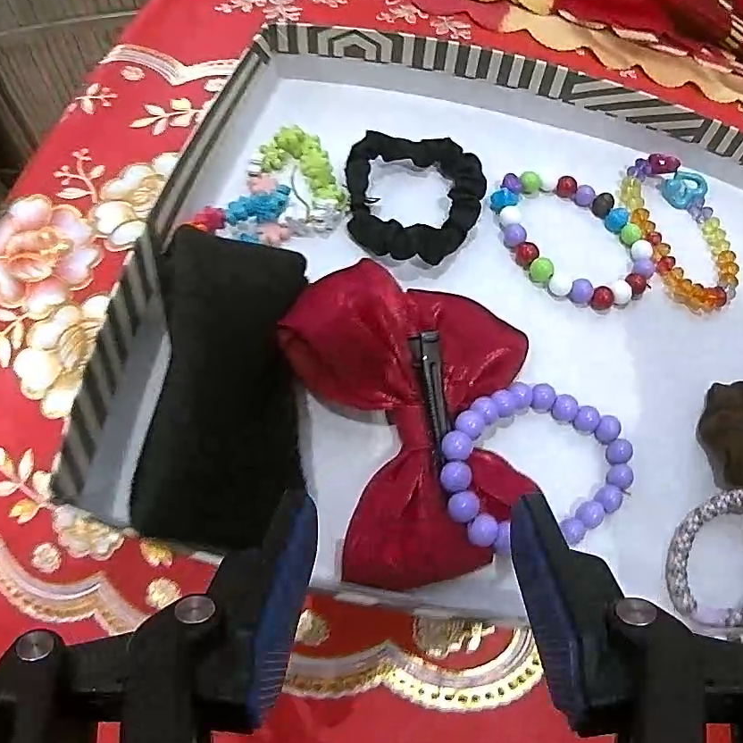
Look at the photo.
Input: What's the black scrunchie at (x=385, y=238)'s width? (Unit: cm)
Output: I'd say 5 cm.
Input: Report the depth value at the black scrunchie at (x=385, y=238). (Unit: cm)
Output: 20 cm.
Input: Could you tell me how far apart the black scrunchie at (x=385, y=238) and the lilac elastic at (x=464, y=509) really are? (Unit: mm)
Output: ~103 mm
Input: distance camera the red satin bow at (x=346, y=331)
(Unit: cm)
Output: It's about 17 cm away.
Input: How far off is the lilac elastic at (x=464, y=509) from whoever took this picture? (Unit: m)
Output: Close to 0.16 m.
